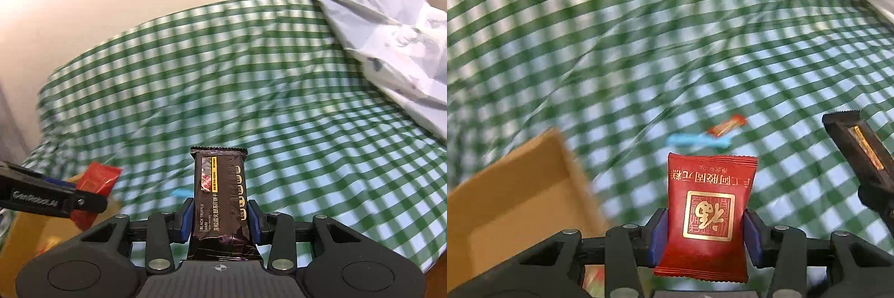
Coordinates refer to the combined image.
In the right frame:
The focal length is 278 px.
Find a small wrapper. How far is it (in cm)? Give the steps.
Pixel: (727, 126)
Edges: (709, 134), (745, 117)
Apparent size = √((745 − 709)² + (134 − 117)²) = 40 px
Physical size ≈ 7.6 cm
Distance from the camera = focal length × physical size ÷ apparent size = 278 × 7.6 ÷ 40 = 52.8 cm
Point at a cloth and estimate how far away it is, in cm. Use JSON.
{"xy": [603, 29], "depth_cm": 52.7}
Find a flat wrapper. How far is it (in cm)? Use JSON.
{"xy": [696, 140], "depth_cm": 48.3}
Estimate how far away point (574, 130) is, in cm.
51.5
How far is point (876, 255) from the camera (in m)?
0.072
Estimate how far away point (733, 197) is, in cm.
15.0
